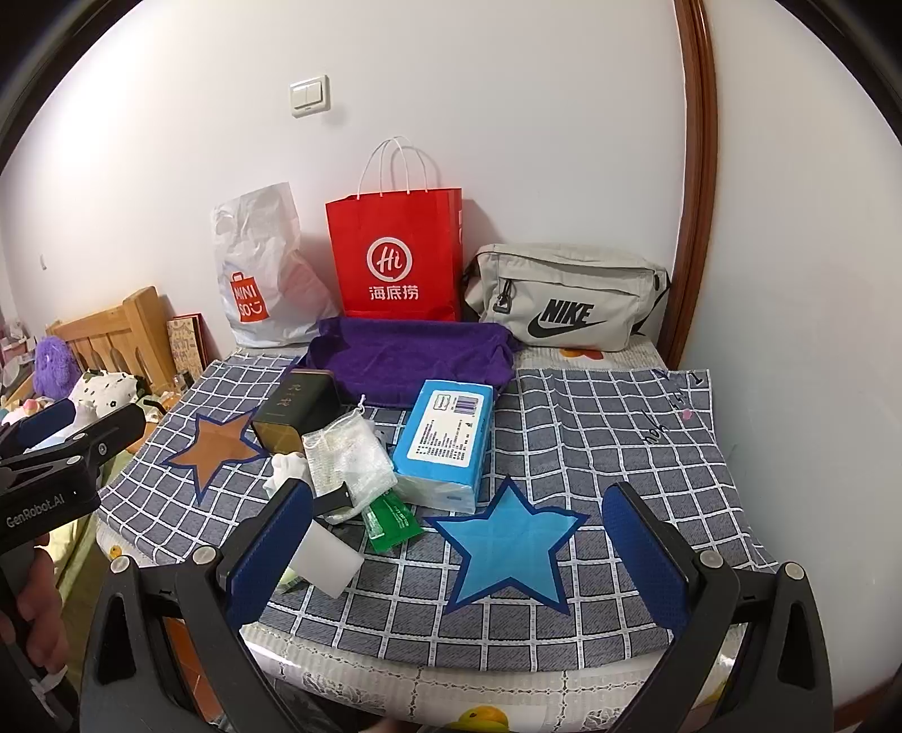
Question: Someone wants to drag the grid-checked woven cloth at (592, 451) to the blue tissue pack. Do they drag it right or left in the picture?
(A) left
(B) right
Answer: (A) left

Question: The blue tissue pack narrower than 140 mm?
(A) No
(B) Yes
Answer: (B) Yes

